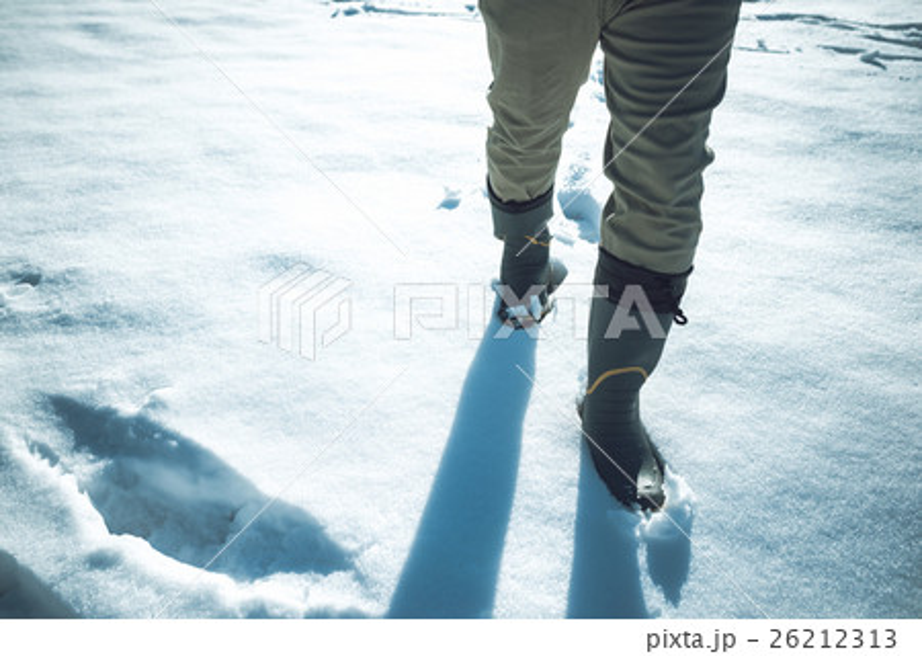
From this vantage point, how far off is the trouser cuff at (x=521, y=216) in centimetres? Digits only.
145

